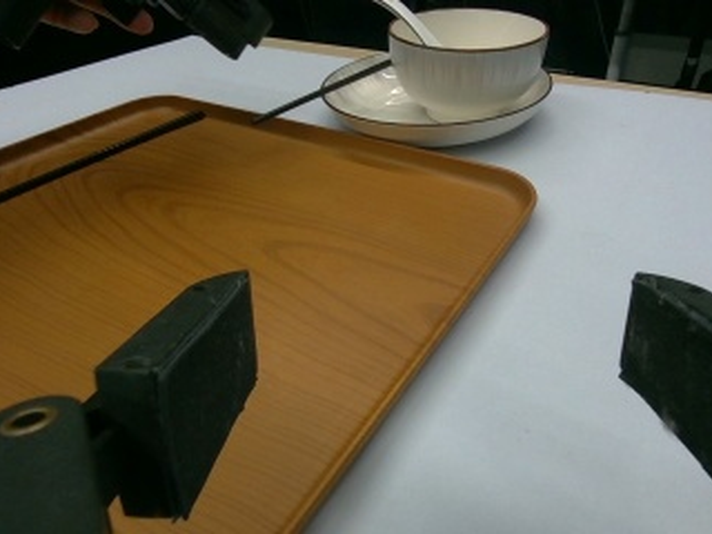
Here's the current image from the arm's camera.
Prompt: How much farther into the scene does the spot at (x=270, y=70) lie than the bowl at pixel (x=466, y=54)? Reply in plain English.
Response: Measured from the camera, the spot at (x=270, y=70) sits behind the bowl at pixel (x=466, y=54) by 24.8 cm.

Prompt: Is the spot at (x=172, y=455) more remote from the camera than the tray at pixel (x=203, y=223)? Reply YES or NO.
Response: NO.

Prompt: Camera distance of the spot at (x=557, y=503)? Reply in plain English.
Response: The spot at (x=557, y=503) has a depth from the camera of 14.9 cm.

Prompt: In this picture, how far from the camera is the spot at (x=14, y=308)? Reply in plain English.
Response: The depth of the spot at (x=14, y=308) is 25.2 cm.

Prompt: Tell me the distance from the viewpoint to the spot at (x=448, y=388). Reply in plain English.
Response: The spot at (x=448, y=388) sits 19.0 cm from the camera.

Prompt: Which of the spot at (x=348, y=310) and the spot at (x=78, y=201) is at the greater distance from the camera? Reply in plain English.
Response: Comparing how far the spot at (x=348, y=310) and the spot at (x=78, y=201) are from the camera, the farther is the spot at (x=78, y=201).

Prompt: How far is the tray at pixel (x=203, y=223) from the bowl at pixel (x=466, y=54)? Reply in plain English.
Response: The tray at pixel (x=203, y=223) and the bowl at pixel (x=466, y=54) are 19.6 cm apart.

